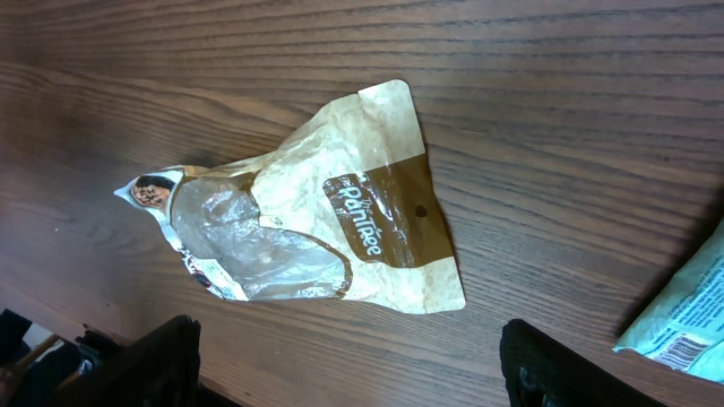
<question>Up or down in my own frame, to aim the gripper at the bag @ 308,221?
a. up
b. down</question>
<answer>b. down</answer>
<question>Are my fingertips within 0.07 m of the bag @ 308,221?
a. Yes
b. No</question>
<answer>b. No</answer>
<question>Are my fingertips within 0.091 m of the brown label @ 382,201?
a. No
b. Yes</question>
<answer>a. No</answer>
